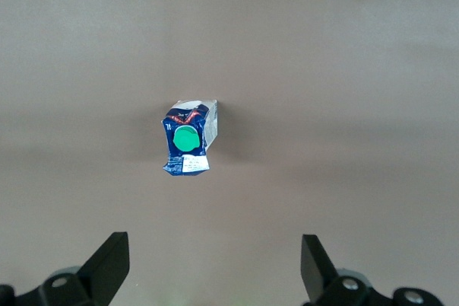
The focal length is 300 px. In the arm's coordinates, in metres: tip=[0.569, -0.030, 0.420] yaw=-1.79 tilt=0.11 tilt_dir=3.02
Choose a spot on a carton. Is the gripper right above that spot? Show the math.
Carton: at (188, 138)
Spot straight below the gripper: (227, 117)
Offset right in the image ~ -0.047 m
Offset up in the image ~ 0.007 m (measured parallel to the ground, though from here the point appears below the landing spot)
Image right, in the arm's axes = (cos(yaw), sin(yaw)) = (cos(-1.79), sin(-1.79)) = (-0.217, -0.976)
Image up, in the arm's axes = (-sin(yaw), cos(yaw)) = (0.976, -0.217)
Move = offset right * image right + offset up * image up = -0.047 * (-0.217, -0.976) + 0.007 * (0.976, -0.217) = (0.017, 0.044) m
Target = tip + move = (0.569, -0.030) + (0.017, 0.044) = (0.586, 0.014) m
Length of the move = sqrt(0.017**2 + 0.044**2) = 0.047 m
Lined up (within 0.02 m)? 0.047 >= 0.02, so no
